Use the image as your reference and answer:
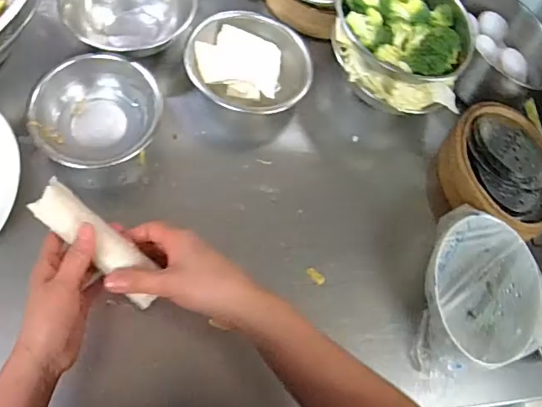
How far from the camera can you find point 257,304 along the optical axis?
1.376 feet

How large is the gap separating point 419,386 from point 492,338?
10.7 centimetres

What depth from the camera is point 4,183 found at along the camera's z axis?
528 millimetres

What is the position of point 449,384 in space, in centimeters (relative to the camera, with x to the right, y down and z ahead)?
(24.6, 21.0, 61.9)

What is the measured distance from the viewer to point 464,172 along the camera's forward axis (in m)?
0.62

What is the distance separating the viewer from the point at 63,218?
439mm

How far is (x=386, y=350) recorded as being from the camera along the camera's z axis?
0.58 m

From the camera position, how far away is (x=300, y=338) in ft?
1.35

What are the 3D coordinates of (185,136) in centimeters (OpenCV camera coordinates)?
(-10.1, -8.1, 62.8)

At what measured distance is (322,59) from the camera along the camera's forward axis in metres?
0.74

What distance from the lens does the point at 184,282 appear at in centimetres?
42.9

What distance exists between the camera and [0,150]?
54.3cm

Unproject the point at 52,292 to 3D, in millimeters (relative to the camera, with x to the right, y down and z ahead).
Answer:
(-182, 74, 401)
